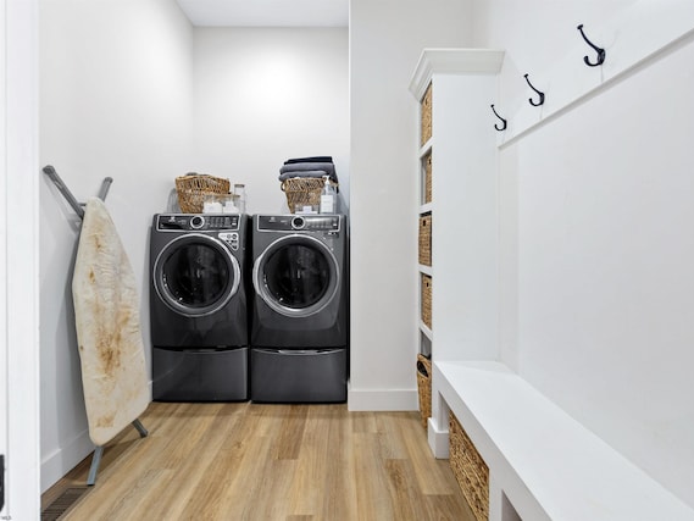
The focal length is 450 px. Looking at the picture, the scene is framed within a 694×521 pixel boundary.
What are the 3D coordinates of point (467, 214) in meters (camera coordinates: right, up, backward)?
(0.54, 0.21, -2.04)

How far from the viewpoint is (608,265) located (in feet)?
3.95

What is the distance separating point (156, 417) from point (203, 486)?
33.2 inches

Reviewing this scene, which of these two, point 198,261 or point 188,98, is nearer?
point 198,261

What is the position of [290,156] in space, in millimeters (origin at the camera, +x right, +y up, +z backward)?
(-423, 782, -3416)

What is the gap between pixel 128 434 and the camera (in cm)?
220

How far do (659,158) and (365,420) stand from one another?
186cm

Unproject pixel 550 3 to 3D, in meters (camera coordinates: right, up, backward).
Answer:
(0.69, 0.88, -1.54)

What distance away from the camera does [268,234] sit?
2.66 m

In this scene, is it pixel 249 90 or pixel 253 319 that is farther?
pixel 249 90

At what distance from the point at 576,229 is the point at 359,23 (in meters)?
1.77

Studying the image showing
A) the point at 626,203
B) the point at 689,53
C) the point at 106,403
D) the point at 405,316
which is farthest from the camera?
the point at 405,316

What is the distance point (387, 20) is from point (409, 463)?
2261mm

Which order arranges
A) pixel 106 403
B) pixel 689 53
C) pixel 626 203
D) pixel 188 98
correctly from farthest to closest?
pixel 188 98 → pixel 106 403 → pixel 626 203 → pixel 689 53

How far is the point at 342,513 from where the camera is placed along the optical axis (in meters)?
1.55

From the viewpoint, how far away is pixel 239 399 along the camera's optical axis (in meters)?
2.67

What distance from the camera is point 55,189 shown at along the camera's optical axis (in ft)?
5.87

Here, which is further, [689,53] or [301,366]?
[301,366]

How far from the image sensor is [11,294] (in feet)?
1.38

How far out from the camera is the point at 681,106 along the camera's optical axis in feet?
3.10

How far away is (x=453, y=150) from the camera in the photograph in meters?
2.04

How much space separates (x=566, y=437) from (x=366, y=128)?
1.84 meters

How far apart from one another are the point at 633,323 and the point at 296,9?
2.93 m
